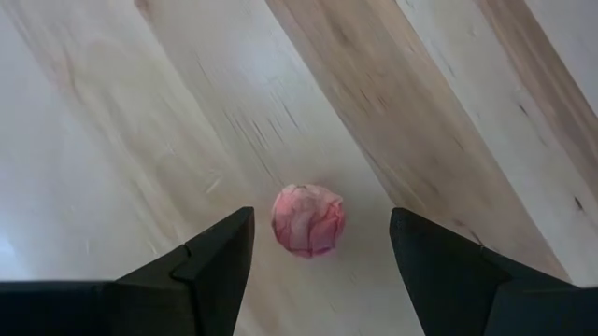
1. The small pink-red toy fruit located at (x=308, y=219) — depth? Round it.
10 cm from the camera.
